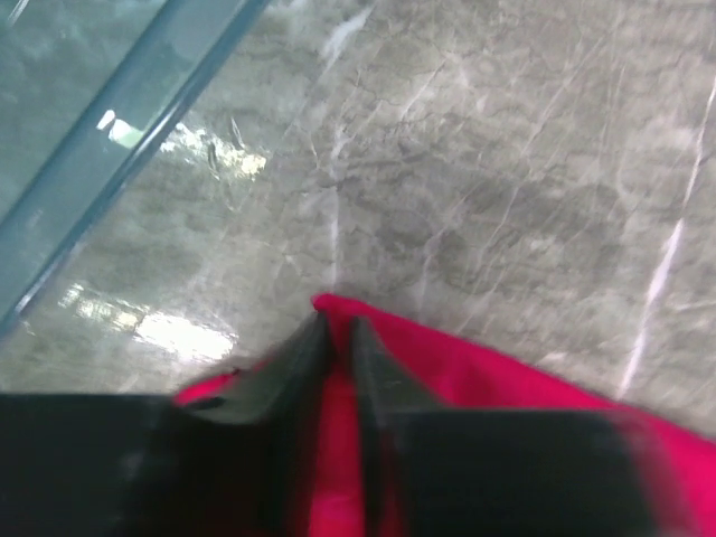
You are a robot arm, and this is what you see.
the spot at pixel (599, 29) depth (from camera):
14.6 cm.
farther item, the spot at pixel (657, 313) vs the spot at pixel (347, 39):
The spot at pixel (657, 313).
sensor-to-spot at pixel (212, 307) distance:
14.9 cm.
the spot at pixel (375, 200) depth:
14.9 cm.
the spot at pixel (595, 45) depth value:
14.7 cm.
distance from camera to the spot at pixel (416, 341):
15.5 cm.
